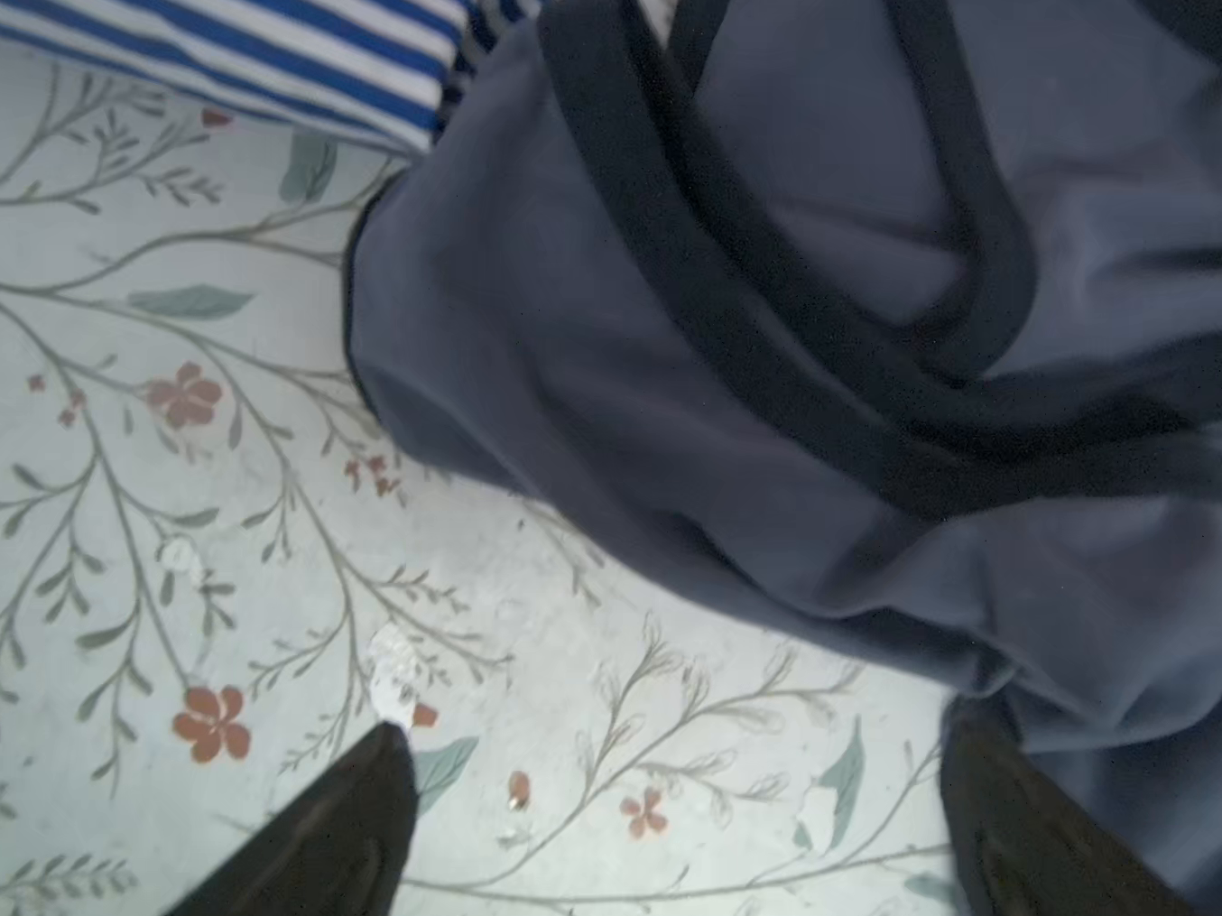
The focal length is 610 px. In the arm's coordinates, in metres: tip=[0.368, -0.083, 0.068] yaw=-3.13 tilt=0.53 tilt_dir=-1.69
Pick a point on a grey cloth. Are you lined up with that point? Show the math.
Grey cloth: at (1217, 659)
Going straight down, the gripper lands at: (667, 636)
Gap right in the image ≈ 0.133 m
Gap up in the image ≈ -0.003 m
Image right, in the arm's axes = (cos(yaw), sin(yaw)) = (cos(-3.13), sin(-3.13)) = (-1.000, -0.012)
Image up, in the arm's axes = (-sin(yaw), cos(yaw)) = (0.012, -1.000)
Move = gap right * image right + gap up * image up = 0.133 * (-1.000, -0.012) + (-0.003) * (0.012, -1.000) = (-0.133, 0.001) m
Target = tip + move = (0.368, -0.083) + (-0.133, 0.001) = (0.235, -0.082) m
Distance to move = sqrt((-0.133)^2 + 0.001^2) = 0.133 m
Lined up (within 0.02 m)? 0.133 >= 0.02, so no
